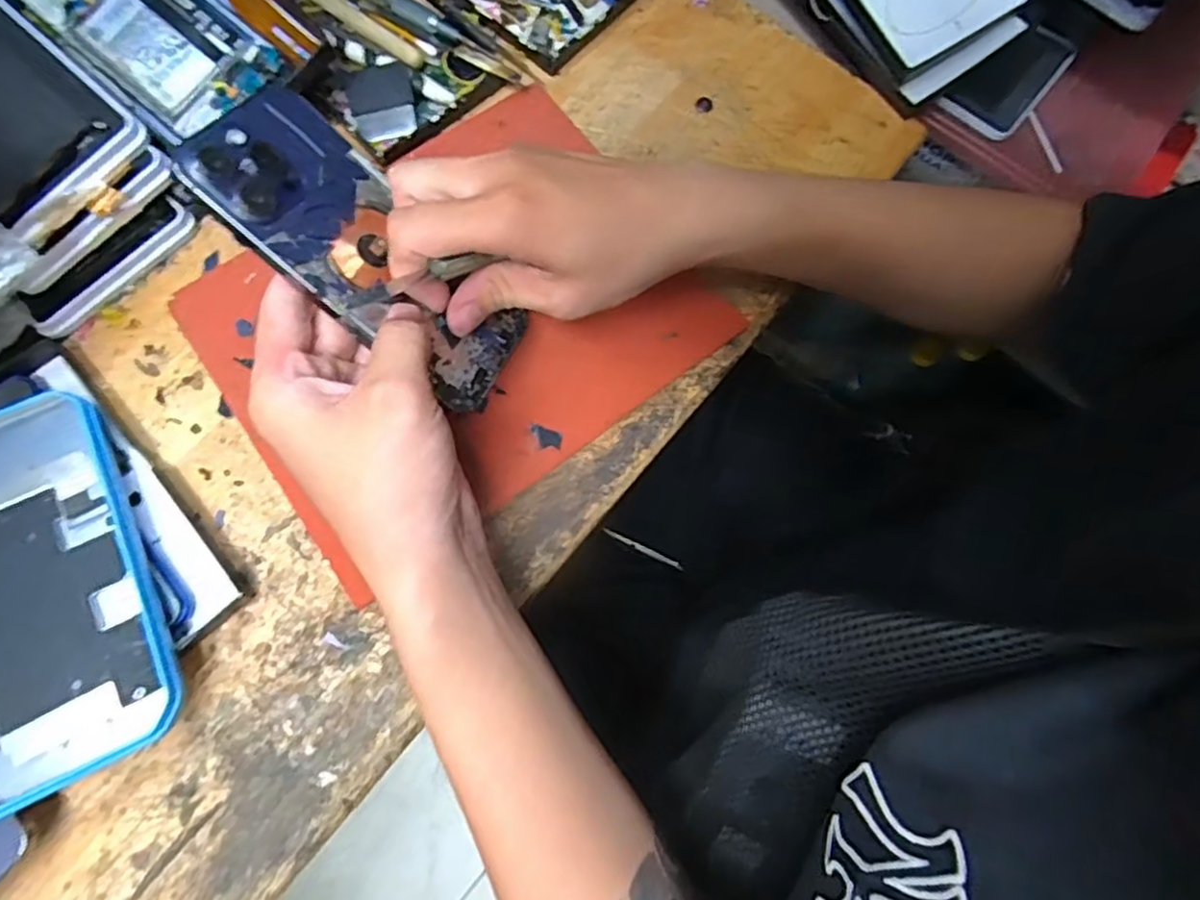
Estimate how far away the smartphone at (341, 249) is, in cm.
31.2
